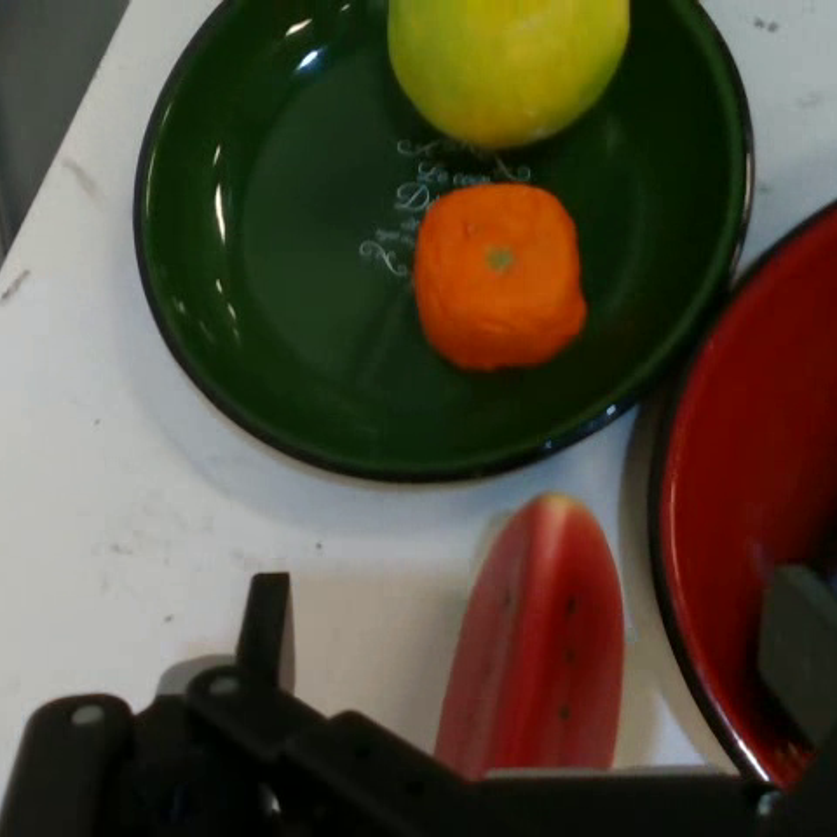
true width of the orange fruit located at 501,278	5.6 centimetres
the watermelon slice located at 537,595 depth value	28.9 centimetres
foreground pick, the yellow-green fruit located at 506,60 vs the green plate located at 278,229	the yellow-green fruit
